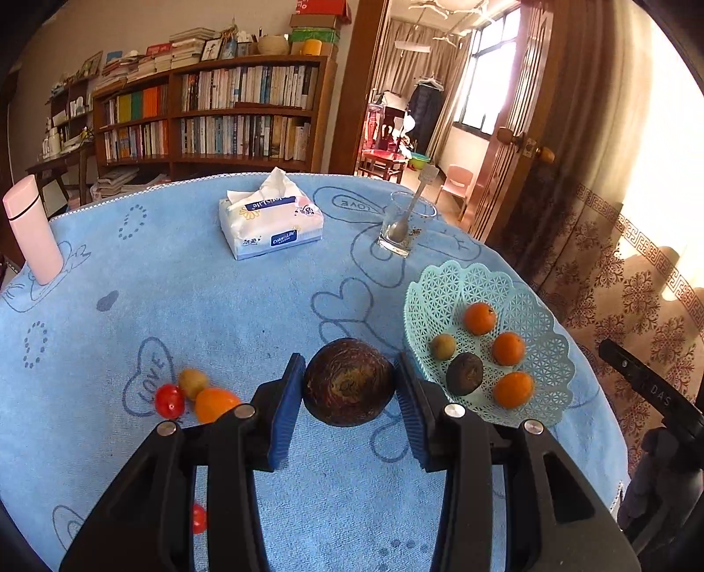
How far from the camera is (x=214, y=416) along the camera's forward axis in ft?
0.521

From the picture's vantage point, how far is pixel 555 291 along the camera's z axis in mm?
765

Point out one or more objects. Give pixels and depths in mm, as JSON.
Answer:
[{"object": "worktop", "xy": [198, 286], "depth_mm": 273}, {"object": "small tan fruit", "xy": [442, 346], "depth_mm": 254}, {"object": "dark brown round fruit", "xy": [349, 382], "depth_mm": 103}, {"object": "cherry tomato", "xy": [170, 401], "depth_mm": 162}, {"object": "pale green lattice basket", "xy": [453, 282], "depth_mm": 309}]

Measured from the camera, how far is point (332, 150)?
1281 millimetres

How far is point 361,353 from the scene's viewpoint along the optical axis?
111 millimetres

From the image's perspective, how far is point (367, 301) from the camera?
30.7 cm

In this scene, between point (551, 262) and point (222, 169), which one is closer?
point (551, 262)

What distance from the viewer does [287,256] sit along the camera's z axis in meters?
0.337

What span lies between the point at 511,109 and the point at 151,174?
7.196 ft

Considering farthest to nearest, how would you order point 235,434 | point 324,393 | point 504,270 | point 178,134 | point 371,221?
point 178,134 → point 371,221 → point 504,270 → point 324,393 → point 235,434

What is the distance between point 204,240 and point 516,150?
2.618ft

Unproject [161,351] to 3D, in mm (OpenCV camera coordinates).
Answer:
(-178, 58, 208)

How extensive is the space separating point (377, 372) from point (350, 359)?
0.012 m

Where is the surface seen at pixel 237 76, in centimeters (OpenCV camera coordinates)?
(-52.9, -101.0, 89.9)

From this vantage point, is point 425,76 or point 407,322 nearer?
point 407,322

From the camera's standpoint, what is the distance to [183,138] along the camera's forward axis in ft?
3.621

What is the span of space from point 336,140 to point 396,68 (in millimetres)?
4038

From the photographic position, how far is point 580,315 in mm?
574
